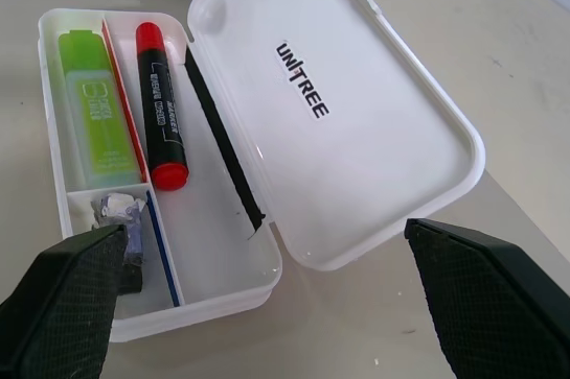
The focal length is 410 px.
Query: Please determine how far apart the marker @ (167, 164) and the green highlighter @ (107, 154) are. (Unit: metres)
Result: 0.029
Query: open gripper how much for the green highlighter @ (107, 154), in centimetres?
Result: 2.4
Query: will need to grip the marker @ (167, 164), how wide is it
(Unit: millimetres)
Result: 16
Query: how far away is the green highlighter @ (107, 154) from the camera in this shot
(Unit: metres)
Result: 0.192
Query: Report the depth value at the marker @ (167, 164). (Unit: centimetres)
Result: 19.4
